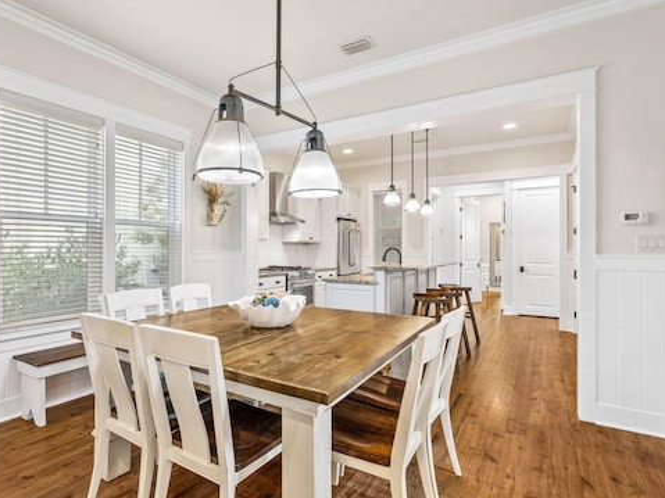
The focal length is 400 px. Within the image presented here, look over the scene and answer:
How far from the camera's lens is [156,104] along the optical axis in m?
3.60

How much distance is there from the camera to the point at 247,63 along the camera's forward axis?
3461mm

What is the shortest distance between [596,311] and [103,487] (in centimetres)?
310

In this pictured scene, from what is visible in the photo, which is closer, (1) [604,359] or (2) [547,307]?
(1) [604,359]

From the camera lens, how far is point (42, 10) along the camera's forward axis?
259 centimetres

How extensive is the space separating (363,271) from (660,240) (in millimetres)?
4880

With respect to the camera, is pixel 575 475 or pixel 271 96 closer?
pixel 575 475

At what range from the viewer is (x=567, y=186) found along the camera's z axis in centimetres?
582

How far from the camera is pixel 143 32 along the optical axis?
2919 millimetres

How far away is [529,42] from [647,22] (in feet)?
2.10

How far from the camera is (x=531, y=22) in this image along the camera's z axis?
301cm

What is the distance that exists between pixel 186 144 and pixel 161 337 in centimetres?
305

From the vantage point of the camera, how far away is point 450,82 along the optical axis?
3338mm

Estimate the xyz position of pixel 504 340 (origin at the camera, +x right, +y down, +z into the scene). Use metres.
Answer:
(2.07, 1.13, 5.11)

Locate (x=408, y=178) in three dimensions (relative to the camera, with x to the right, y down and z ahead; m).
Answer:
(1.22, -1.15, 6.79)

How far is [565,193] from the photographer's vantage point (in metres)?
5.81

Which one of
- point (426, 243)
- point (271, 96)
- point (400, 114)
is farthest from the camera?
point (426, 243)

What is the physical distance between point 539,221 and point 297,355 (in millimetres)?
6417

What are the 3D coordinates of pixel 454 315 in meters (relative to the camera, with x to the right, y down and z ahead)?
(0.50, 0.28, 1.71)

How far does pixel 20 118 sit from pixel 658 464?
442cm

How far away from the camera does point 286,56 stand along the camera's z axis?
10.9ft

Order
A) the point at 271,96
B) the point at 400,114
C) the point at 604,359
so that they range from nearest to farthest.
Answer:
the point at 604,359
the point at 400,114
the point at 271,96
